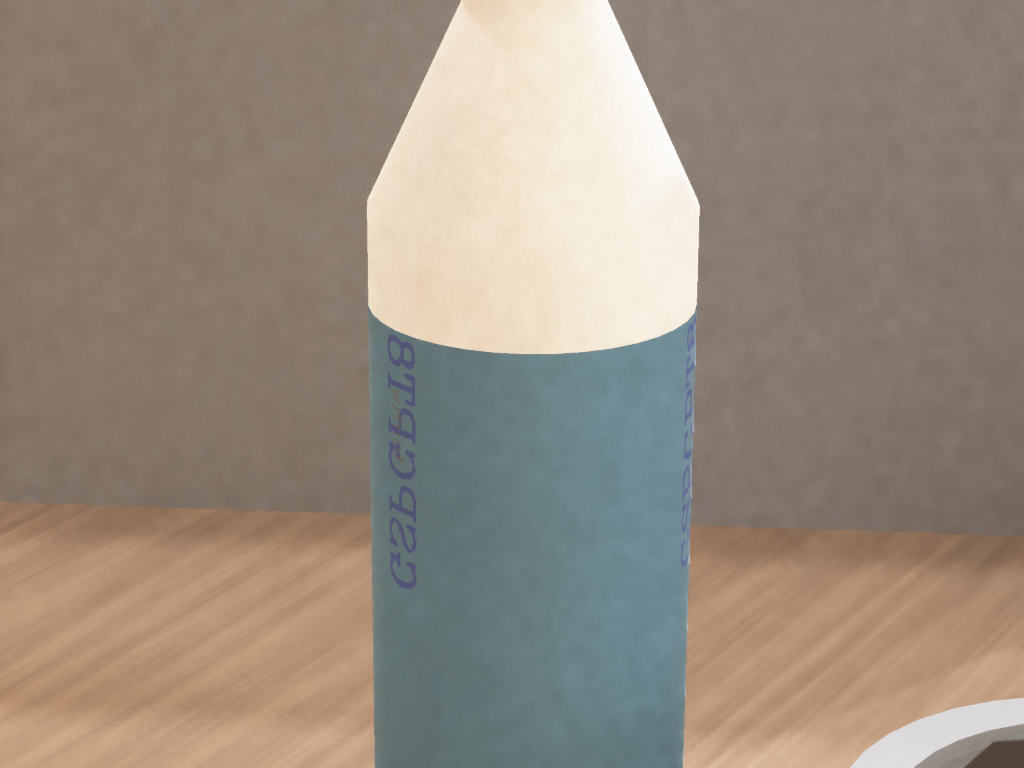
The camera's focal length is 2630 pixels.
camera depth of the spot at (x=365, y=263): 658 mm
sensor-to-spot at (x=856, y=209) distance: 644 mm
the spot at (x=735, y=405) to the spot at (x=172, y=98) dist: 160 mm
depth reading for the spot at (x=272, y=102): 646 mm
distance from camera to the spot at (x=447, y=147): 460 mm
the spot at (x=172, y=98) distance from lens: 647 mm
